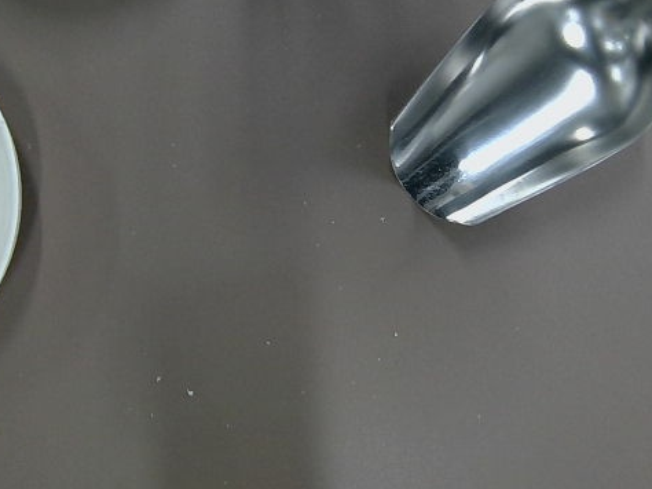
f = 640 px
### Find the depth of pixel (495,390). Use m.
0.345

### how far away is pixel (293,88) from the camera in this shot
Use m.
0.354

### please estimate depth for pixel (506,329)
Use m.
0.345

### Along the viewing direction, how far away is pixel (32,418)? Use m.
0.359

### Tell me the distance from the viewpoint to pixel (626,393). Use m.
0.341

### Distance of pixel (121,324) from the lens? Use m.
0.357

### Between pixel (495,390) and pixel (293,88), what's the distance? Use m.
0.198

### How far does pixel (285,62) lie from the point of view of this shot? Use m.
0.355

